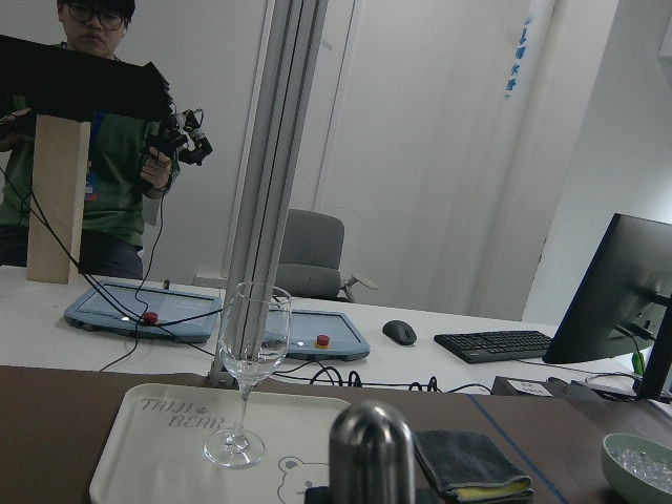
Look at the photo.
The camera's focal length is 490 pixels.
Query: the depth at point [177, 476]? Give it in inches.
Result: 20.1 inches
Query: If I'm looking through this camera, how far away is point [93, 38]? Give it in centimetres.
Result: 145.7 centimetres
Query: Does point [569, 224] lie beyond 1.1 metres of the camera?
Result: yep
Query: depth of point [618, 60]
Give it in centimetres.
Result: 225.9 centimetres
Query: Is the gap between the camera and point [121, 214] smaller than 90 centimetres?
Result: nope
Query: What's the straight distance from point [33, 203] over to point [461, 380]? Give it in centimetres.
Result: 109.8 centimetres
